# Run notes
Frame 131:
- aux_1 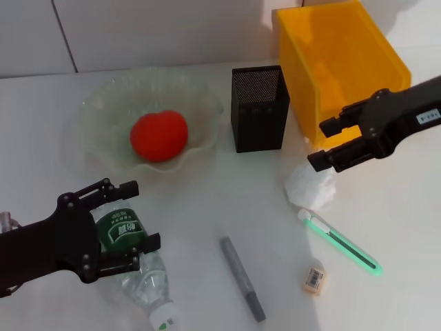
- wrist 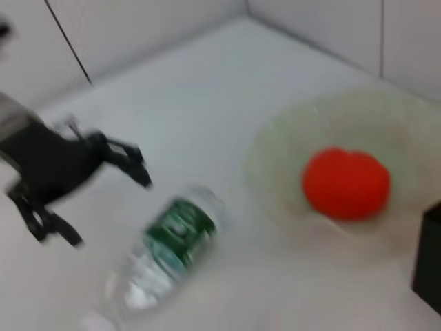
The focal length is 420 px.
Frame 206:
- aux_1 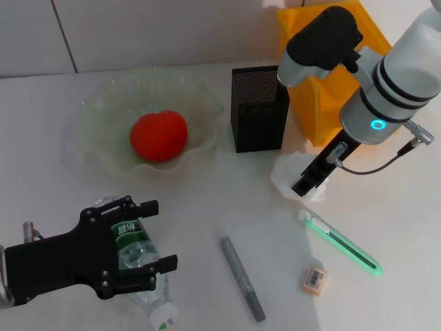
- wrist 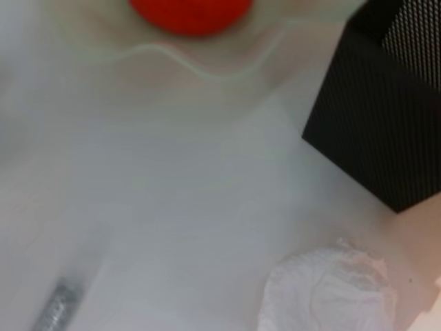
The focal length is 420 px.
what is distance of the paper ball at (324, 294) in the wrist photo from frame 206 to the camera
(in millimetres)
230 mm
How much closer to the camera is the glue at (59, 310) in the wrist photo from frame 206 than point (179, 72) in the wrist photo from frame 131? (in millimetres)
544 mm
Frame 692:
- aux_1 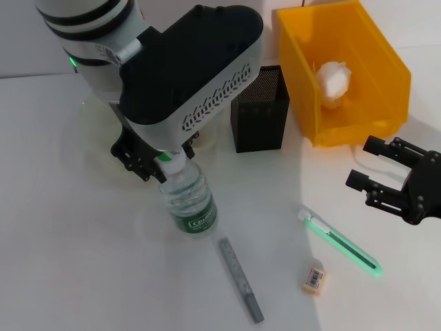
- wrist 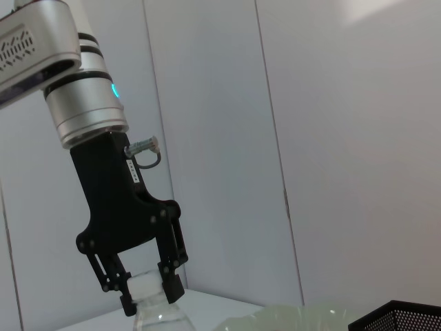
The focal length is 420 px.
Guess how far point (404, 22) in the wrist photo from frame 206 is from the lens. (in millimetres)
229 mm
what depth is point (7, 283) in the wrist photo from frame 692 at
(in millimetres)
783 mm
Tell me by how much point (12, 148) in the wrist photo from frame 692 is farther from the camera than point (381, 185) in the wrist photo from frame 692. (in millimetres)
260 mm
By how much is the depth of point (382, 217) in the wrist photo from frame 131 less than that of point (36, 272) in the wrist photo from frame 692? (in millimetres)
383 mm
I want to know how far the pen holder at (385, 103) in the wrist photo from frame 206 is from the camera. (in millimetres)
171 mm
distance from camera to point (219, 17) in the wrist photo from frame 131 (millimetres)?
857 mm
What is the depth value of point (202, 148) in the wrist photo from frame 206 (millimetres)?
255 mm
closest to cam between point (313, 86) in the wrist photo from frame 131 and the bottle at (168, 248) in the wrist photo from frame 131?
the bottle at (168, 248) in the wrist photo from frame 131
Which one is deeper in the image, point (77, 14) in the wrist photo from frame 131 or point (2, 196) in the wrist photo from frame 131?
point (77, 14) in the wrist photo from frame 131
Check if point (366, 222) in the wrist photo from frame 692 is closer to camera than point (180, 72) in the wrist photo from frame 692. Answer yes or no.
yes
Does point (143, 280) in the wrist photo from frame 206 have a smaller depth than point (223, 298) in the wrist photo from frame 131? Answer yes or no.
yes
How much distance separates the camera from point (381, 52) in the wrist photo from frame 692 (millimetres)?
527 mm
